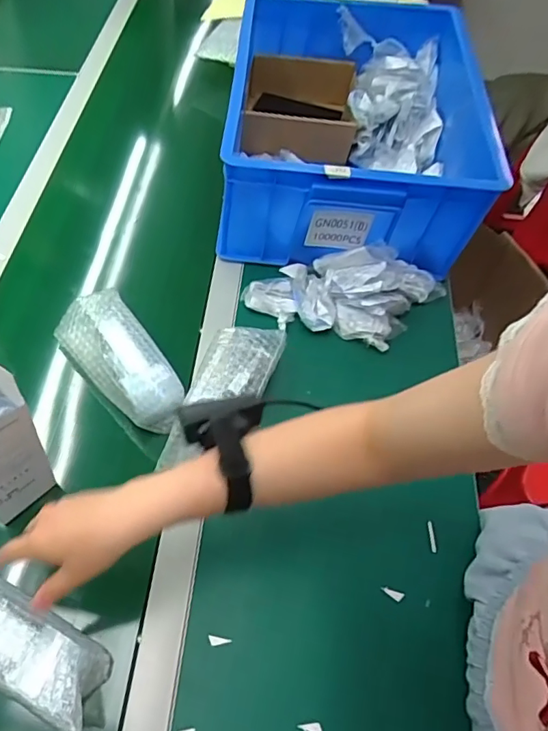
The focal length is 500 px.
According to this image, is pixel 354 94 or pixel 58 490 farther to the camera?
pixel 354 94

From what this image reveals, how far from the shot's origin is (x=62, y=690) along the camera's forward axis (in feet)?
1.170

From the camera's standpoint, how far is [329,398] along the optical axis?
2.138 feet

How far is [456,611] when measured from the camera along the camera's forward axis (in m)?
0.513

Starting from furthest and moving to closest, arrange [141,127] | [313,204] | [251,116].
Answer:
[141,127]
[251,116]
[313,204]

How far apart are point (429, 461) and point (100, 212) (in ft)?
5.310

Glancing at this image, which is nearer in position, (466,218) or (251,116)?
(466,218)

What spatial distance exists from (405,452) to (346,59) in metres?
0.800

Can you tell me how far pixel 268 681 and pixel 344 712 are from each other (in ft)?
0.235

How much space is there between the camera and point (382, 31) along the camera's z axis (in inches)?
35.16

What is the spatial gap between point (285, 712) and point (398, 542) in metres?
0.209

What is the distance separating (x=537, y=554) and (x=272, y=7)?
0.851 meters

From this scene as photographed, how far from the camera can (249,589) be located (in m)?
0.497

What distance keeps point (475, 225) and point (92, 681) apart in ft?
2.258

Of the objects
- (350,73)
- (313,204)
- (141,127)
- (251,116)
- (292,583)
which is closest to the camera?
(292,583)

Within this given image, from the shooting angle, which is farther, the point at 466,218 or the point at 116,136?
the point at 116,136

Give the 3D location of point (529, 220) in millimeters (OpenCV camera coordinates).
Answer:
(646, -368, 1502)

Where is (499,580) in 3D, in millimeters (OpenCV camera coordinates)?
(192, 192, 468)

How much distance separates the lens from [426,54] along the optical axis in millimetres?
884

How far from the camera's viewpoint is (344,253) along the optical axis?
748mm

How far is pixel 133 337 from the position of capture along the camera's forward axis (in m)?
0.599

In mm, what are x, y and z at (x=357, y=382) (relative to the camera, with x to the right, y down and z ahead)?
(98, 26, 665)

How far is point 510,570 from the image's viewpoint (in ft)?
1.535
